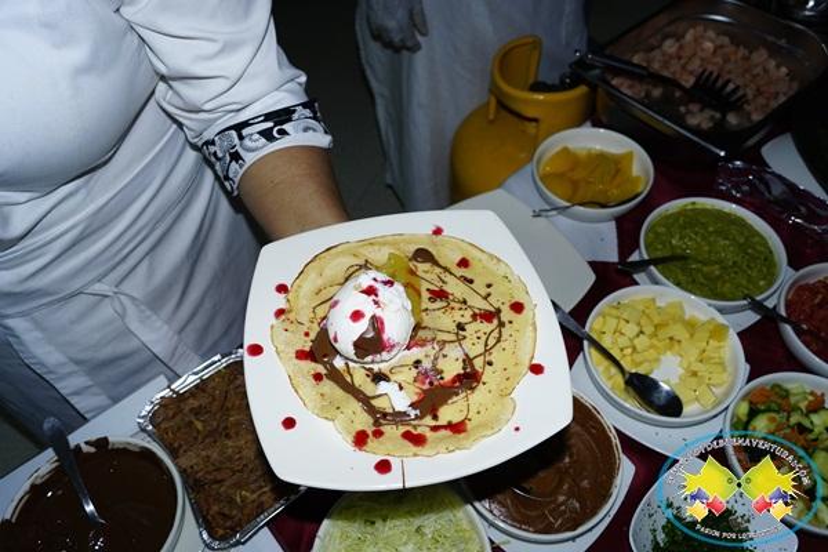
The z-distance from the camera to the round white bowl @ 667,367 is 37 inches.
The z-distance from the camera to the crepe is 28 inches.
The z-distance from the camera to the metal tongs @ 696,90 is 44 inches.
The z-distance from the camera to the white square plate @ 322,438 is 26 inches.
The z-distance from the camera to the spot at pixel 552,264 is 39 inches.
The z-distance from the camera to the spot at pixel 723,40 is 48 inches.
